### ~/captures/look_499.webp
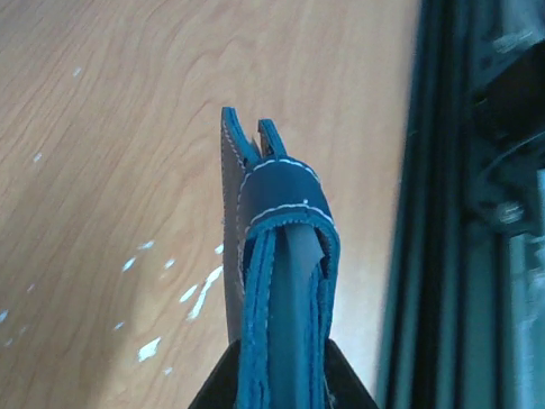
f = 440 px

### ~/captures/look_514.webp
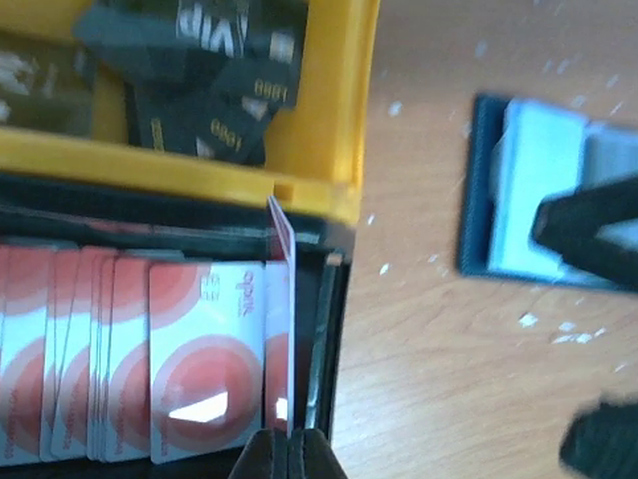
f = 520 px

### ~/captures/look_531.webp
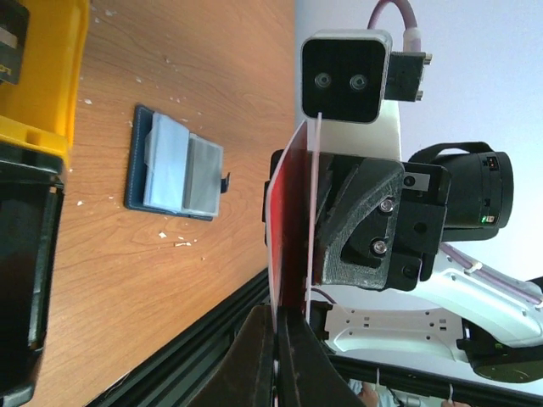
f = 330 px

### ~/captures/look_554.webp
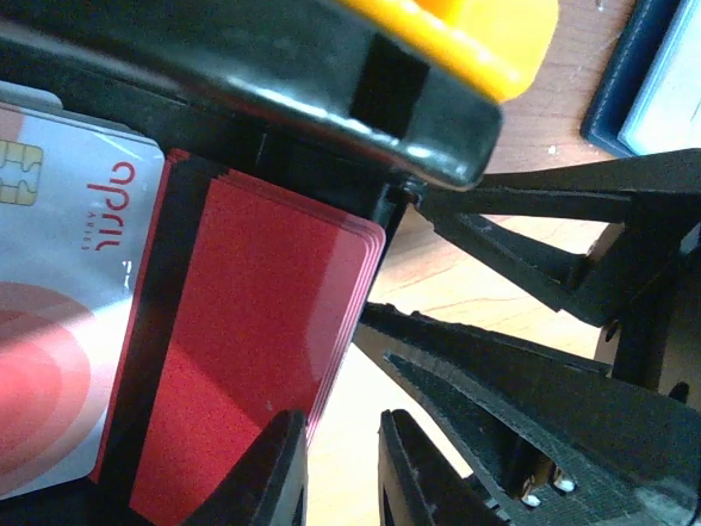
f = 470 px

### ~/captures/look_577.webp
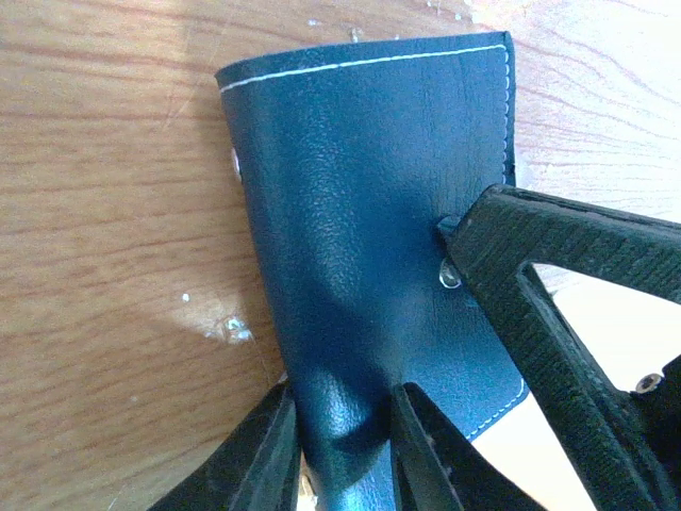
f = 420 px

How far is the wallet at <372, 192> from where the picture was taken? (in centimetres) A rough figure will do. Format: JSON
{"result_cm": 8}

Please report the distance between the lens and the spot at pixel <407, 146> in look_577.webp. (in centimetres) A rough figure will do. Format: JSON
{"result_cm": 8}

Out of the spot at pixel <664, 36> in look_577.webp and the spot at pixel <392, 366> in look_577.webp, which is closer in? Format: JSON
{"result": "spot at pixel <392, 366> in look_577.webp"}

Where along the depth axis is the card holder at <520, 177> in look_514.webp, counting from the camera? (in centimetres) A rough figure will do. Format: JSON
{"result_cm": 30}

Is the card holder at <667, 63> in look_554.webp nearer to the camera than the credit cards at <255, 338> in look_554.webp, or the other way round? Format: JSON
{"result": "credit cards"}

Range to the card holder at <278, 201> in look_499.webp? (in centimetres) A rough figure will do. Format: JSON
{"result_cm": 8}

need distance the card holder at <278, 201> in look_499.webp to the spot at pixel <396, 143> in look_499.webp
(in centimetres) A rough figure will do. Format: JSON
{"result_cm": 26}

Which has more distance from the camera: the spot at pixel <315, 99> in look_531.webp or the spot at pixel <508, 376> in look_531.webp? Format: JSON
{"result": "spot at pixel <508, 376> in look_531.webp"}

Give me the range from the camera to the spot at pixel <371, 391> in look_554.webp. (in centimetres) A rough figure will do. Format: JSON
{"result_cm": 19}

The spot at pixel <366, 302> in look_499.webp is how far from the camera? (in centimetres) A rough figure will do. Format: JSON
{"result_cm": 27}

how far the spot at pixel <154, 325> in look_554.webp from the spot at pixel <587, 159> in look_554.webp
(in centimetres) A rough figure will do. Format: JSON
{"result_cm": 20}

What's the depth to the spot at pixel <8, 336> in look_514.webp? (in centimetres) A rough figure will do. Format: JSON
{"result_cm": 19}

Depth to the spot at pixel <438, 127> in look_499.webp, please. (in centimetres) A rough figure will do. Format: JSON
{"result_cm": 35}

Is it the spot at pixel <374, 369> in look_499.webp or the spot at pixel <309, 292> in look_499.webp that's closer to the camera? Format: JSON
{"result": "spot at pixel <309, 292> in look_499.webp"}

